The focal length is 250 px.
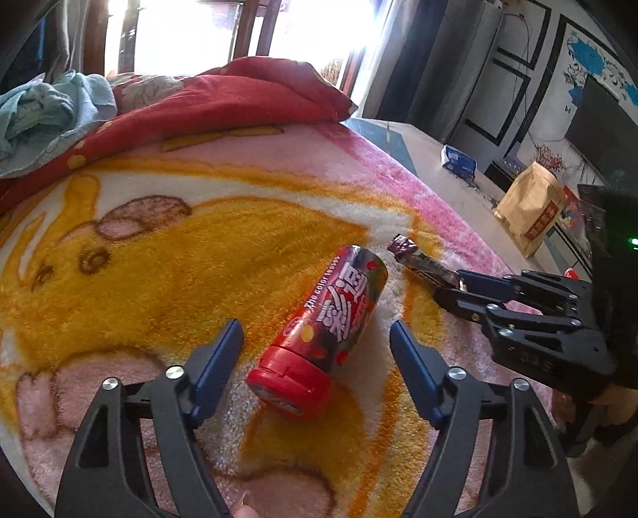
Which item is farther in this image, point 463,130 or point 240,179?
point 463,130

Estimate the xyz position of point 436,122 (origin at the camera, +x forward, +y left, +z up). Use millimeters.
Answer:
(1669, -1016, 1187)

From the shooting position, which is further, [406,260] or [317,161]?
[317,161]

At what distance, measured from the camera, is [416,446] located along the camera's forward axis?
9.3 cm

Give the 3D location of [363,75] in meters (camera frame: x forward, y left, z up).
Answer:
(1.327, -0.324, 1.303)

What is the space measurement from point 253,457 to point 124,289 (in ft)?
0.373

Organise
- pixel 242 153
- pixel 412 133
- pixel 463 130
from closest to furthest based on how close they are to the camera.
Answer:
1. pixel 242 153
2. pixel 412 133
3. pixel 463 130

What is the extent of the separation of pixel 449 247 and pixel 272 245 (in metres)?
0.163

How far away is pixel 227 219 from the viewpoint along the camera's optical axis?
164 mm

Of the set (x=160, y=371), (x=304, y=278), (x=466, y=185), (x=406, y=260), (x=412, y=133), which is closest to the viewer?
(x=160, y=371)

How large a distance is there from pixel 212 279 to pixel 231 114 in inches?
9.16

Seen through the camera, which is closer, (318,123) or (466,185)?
(318,123)

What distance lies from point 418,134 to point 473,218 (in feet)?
2.310

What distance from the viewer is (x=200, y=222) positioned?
15.6cm

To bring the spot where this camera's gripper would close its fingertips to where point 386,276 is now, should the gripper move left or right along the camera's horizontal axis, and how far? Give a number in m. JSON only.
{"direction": "right", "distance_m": 0.040}

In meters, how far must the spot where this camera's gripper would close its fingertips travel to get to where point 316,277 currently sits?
0.032

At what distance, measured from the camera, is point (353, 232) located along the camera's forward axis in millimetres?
187

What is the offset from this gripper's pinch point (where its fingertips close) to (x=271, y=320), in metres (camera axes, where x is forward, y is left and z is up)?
(-0.005, 0.024, 0.004)

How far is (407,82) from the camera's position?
1.374 m

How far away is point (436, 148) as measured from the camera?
3.164 ft

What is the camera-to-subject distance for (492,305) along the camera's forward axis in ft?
0.405

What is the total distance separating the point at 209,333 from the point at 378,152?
0.318m

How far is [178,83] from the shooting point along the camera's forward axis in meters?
0.244

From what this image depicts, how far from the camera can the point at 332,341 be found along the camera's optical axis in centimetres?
9.7

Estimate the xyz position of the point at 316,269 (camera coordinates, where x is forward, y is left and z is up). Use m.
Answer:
(0.155, 0.001, -0.005)

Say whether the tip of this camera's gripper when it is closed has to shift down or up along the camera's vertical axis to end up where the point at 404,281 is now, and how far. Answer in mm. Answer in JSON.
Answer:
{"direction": "up", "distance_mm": 21}

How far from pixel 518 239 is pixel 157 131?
34.49 inches
